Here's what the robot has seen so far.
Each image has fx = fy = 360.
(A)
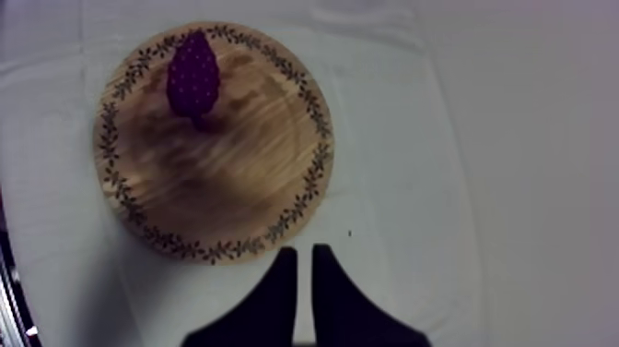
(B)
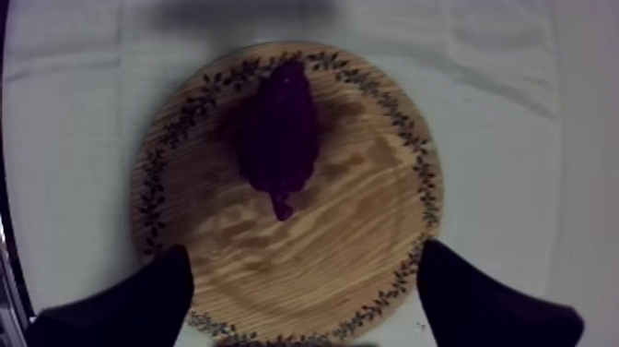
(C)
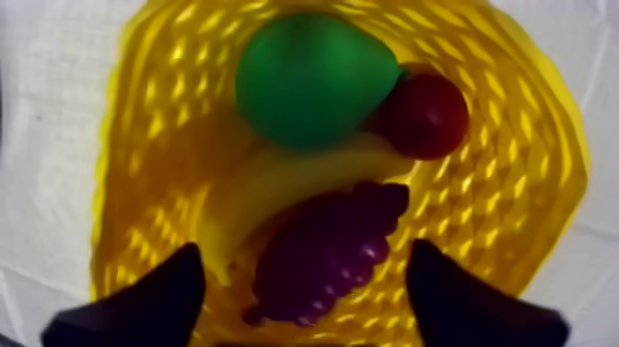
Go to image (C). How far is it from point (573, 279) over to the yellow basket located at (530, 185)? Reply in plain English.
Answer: Between point (573, 279) and the yellow basket located at (530, 185), the distance is 23.6 cm.
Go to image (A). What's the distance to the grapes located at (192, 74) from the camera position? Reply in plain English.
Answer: Relative to the camera, the grapes located at (192, 74) sits at a depth of 37.5 cm.
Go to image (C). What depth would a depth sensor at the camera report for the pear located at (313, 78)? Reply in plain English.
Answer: The pear located at (313, 78) is at a depth of 14.3 cm.
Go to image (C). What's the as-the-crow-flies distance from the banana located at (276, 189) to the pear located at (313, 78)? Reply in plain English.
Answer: distance from the banana located at (276, 189) to the pear located at (313, 78) is roughly 6.3 cm
